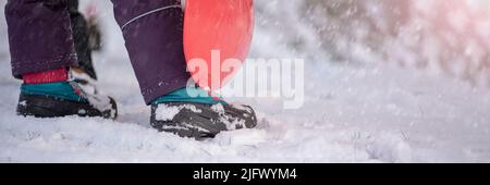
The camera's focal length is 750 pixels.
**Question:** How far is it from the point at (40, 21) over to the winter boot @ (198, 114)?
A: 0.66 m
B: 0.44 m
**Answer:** B

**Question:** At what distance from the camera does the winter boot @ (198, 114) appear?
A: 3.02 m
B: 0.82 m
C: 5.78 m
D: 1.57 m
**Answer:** D

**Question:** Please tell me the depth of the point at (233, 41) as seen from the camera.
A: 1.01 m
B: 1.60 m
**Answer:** B

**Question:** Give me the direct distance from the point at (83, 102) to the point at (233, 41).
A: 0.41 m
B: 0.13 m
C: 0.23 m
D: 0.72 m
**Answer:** A

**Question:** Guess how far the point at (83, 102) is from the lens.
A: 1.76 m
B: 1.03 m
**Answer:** A

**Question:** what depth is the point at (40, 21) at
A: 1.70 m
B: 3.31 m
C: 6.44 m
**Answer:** A

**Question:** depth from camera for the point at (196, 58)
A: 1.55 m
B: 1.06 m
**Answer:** A

